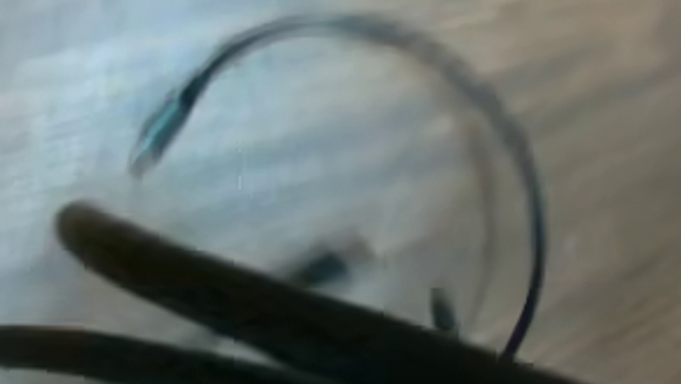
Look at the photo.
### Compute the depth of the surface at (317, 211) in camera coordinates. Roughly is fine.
33 centimeters

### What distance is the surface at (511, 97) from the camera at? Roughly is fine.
35 centimeters

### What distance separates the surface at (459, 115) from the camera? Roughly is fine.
34 centimeters

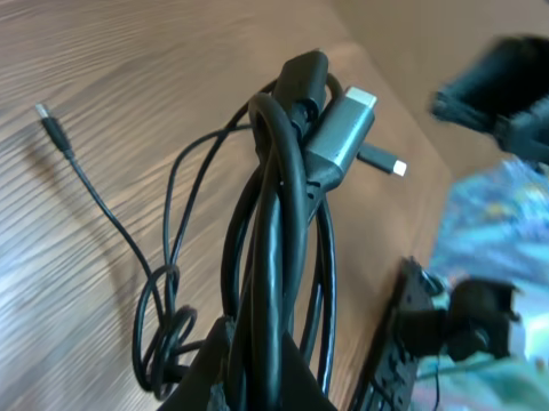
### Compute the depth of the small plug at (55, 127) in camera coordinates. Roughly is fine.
33 centimeters

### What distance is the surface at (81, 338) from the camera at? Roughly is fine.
30 centimeters

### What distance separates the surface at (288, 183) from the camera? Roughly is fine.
8 centimeters

